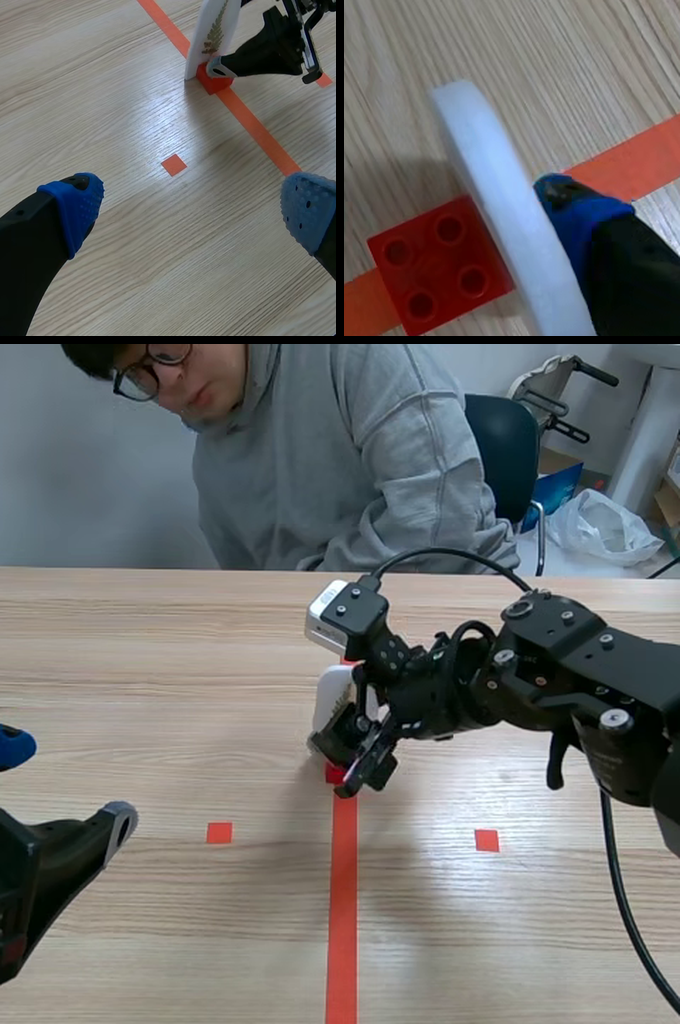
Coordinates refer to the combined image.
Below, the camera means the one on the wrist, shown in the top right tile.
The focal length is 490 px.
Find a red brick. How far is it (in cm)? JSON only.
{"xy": [435, 274], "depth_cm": 14.3}
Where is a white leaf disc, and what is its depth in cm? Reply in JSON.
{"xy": [503, 207], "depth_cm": 8.4}
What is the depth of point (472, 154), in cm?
8.6
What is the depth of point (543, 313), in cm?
8.1
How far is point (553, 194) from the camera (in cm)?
11.7
